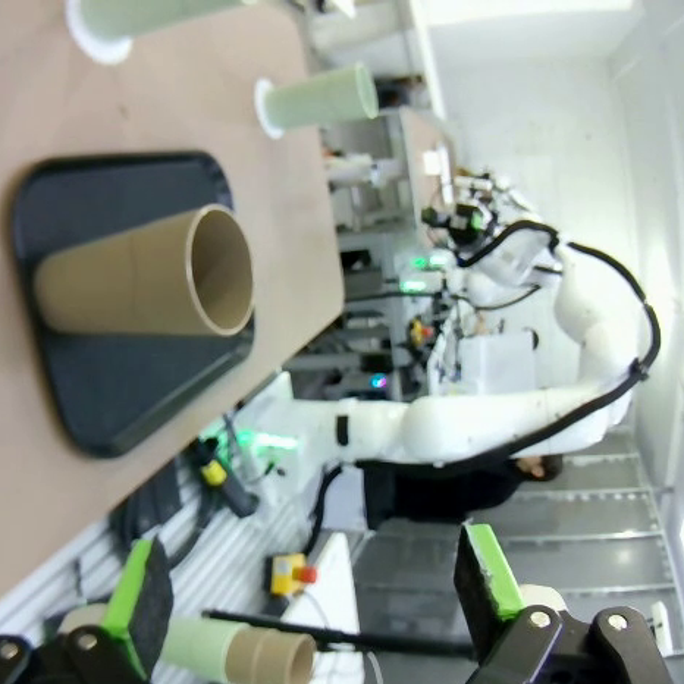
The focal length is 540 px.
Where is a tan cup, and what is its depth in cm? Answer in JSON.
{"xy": [172, 275], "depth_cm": 31.6}
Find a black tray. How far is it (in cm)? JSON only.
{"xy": [119, 388], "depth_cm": 48.0}
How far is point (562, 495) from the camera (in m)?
4.125
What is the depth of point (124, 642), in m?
0.095
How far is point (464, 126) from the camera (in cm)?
458.2
